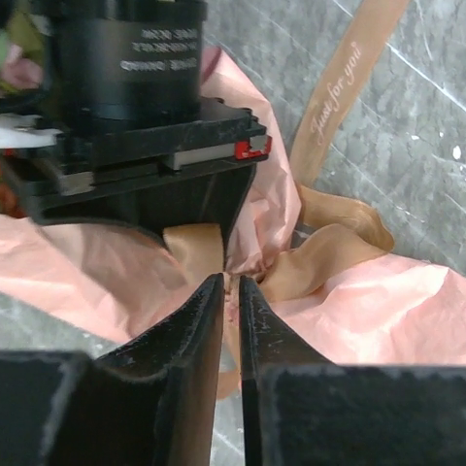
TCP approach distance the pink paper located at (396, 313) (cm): 2.2
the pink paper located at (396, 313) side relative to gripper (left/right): right
